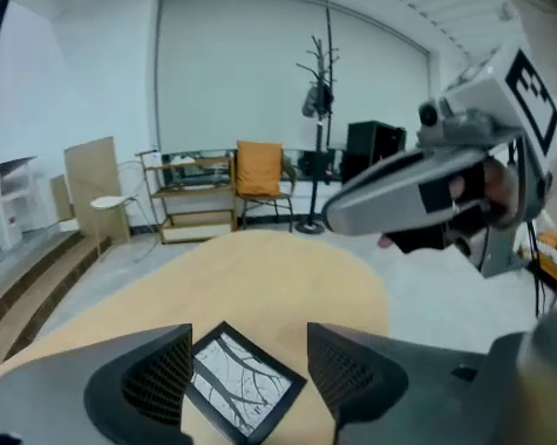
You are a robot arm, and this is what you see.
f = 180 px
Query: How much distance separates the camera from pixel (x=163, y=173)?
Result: 151 centimetres
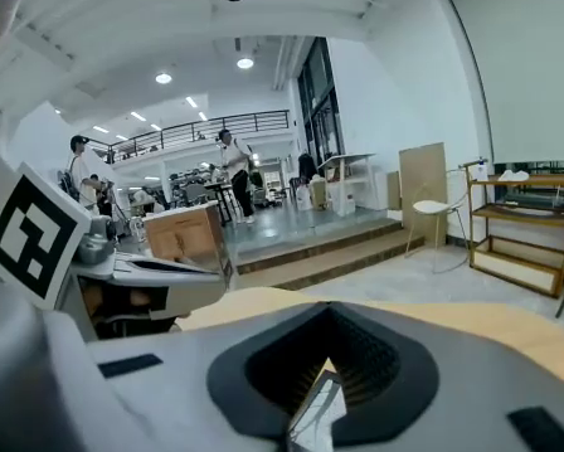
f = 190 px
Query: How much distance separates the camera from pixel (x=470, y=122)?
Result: 86 centimetres
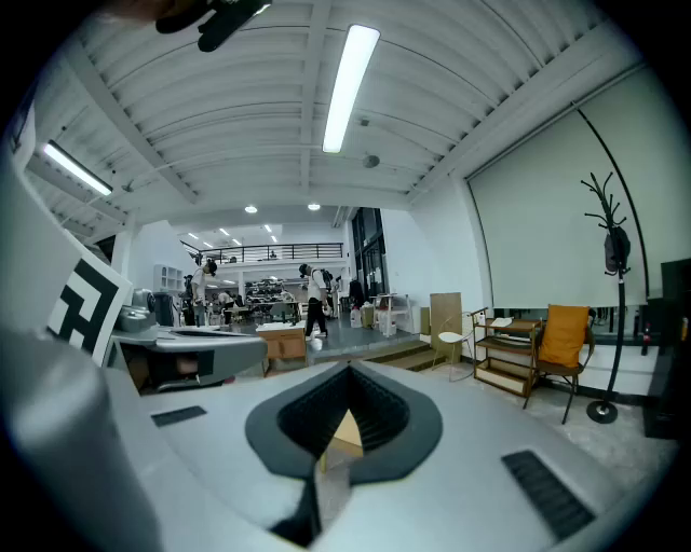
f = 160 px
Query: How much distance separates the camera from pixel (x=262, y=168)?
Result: 179 centimetres
